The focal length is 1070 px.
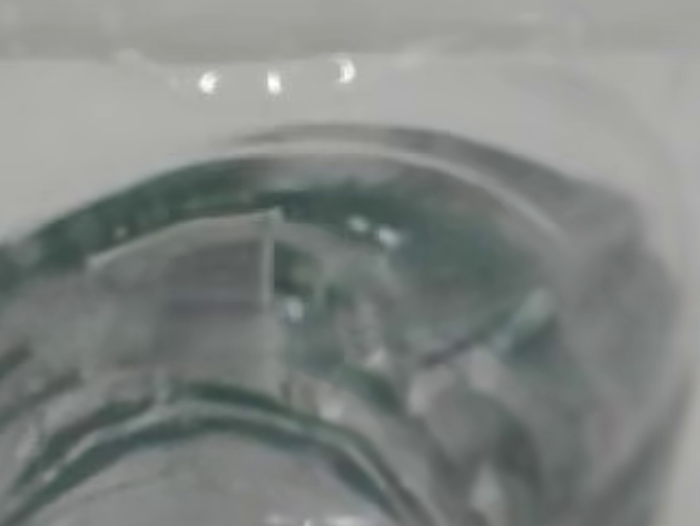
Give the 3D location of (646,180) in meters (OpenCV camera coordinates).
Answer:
(0.071, -0.020, 0.270)

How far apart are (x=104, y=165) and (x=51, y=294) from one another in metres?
0.07

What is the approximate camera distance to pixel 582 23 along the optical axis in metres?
0.34

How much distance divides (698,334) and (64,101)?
0.747 feet

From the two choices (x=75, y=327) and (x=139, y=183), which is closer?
(x=75, y=327)

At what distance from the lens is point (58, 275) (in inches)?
10.24

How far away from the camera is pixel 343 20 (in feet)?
1.20

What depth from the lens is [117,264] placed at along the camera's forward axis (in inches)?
10.53

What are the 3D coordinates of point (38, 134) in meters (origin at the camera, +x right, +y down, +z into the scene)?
(-0.098, -0.041, 0.334)

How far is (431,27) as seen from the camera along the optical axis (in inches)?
14.13

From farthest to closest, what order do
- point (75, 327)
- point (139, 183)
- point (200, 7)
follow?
point (200, 7) → point (139, 183) → point (75, 327)

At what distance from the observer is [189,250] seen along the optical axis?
27.6 cm

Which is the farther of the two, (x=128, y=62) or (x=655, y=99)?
(x=128, y=62)

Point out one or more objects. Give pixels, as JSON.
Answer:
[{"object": "bottle", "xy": [174, 351]}]

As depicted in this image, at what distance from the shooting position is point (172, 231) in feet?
0.93

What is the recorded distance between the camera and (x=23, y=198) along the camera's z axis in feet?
0.97

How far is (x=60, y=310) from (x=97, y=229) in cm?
3.8
